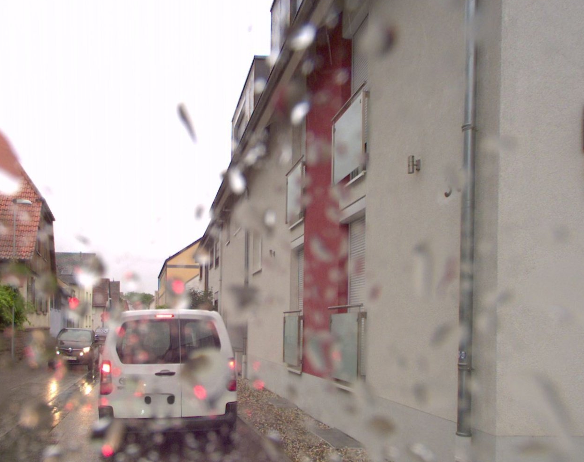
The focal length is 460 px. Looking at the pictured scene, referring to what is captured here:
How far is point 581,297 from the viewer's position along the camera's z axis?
14.3 ft

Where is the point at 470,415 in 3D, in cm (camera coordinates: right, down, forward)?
(150, 158, 413)

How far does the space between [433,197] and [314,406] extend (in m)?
4.29

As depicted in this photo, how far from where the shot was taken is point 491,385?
13.0 feet

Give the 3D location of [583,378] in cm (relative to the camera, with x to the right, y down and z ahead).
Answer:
(233, 123, 421)

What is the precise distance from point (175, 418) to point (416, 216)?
348cm

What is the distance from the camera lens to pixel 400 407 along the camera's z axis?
5206mm

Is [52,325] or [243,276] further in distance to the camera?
[52,325]

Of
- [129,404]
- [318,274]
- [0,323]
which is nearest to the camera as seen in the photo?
[129,404]

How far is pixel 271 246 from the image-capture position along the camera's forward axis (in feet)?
37.3

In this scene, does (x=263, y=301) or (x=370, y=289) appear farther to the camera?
(x=263, y=301)

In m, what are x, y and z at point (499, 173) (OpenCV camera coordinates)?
(1.59, -0.40, 4.30)

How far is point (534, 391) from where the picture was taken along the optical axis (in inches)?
160

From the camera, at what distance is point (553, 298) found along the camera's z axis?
4.27 meters

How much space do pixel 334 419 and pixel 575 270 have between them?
380cm

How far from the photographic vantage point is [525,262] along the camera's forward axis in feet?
14.0

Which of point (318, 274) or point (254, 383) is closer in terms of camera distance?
point (318, 274)

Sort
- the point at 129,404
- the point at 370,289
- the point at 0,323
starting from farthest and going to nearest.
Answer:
the point at 0,323, the point at 370,289, the point at 129,404

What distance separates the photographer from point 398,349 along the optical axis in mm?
5361

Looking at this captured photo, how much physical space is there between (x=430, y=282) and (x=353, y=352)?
174 cm

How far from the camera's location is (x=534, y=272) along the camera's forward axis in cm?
428

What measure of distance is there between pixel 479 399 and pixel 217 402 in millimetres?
2807

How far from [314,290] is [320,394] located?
1747 millimetres
